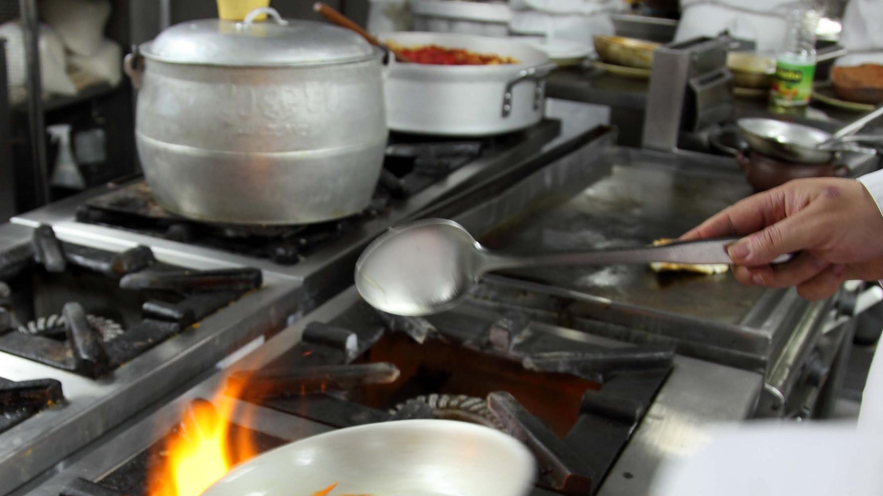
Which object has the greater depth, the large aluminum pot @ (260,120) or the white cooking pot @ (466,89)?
The white cooking pot.
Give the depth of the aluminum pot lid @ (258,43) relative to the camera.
Approx. 1.68 m.
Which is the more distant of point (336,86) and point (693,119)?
Point (693,119).
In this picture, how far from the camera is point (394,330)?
Approx. 1.71 m.
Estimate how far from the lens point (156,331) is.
Approx. 1.61 m.
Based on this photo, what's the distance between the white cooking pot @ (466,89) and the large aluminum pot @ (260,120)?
Approx. 0.66 m.
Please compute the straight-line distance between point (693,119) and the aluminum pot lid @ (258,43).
Approx. 1.05 m.
